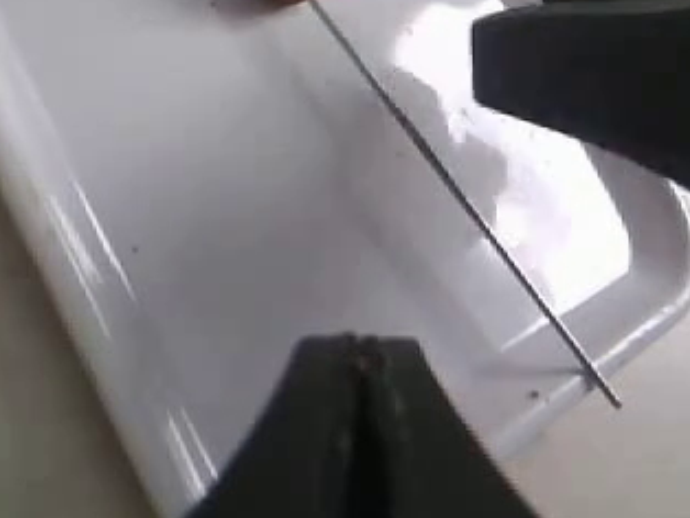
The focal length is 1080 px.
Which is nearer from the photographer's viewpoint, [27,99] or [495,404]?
[27,99]

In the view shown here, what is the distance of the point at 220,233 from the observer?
0.811 ft

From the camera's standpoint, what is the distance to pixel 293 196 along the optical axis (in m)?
0.26

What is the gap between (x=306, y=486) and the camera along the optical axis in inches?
3.43

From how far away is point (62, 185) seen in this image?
0.739ft

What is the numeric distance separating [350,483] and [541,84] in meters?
0.15

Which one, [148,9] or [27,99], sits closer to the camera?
[27,99]

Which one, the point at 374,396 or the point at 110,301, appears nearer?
the point at 374,396

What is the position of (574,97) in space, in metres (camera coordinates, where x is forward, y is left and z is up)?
(0.228, -0.049, 0.034)

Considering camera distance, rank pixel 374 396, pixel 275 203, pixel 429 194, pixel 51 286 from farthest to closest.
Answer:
pixel 429 194, pixel 275 203, pixel 51 286, pixel 374 396

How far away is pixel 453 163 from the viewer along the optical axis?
0.970ft

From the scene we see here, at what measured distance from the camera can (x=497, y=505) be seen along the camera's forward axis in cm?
8.5

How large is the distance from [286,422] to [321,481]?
0.033 feet

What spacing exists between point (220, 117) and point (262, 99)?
14 millimetres

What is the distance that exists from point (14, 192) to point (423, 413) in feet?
0.46

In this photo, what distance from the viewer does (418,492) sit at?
0.09 metres

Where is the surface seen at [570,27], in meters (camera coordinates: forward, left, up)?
(0.223, -0.047, 0.049)

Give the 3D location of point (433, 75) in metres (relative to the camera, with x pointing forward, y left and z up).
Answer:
(0.303, -0.025, 0.052)

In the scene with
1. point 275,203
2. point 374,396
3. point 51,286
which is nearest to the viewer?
point 374,396

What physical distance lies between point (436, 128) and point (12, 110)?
12.1cm

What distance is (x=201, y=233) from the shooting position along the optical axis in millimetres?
244

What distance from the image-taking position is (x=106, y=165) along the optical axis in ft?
0.77

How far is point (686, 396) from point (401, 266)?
0.10 metres
